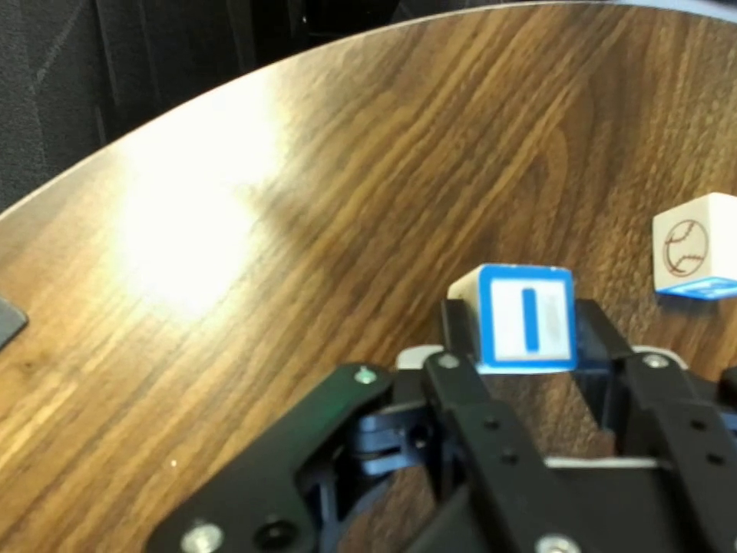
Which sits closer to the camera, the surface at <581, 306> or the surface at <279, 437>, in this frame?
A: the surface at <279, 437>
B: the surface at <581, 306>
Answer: A: the surface at <279, 437>
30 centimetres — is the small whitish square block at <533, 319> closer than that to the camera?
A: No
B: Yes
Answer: B: Yes
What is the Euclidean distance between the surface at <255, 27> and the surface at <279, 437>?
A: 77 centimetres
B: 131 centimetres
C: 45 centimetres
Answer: B: 131 centimetres
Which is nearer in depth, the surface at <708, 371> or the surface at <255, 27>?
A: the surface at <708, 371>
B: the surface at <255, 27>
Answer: A: the surface at <708, 371>
